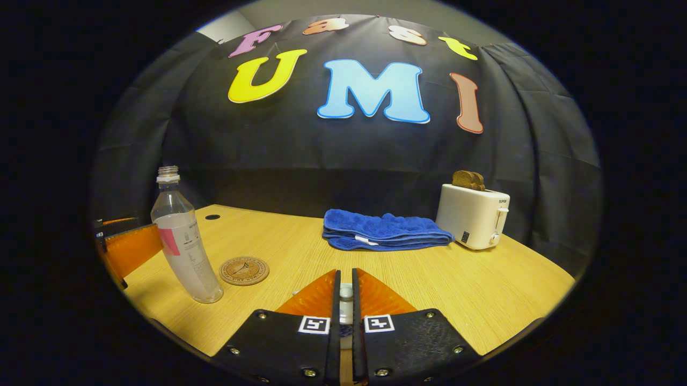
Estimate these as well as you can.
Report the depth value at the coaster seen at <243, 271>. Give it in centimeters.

About 21.6cm from the camera.

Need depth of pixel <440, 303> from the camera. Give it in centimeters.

Approximately 17.0cm.

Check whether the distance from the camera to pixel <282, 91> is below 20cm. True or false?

false

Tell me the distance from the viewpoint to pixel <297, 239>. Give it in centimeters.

I'd say 39.8cm.

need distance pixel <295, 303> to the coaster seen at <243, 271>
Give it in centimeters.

~19.3cm

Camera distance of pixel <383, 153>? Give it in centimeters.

Maybe 53.2cm.

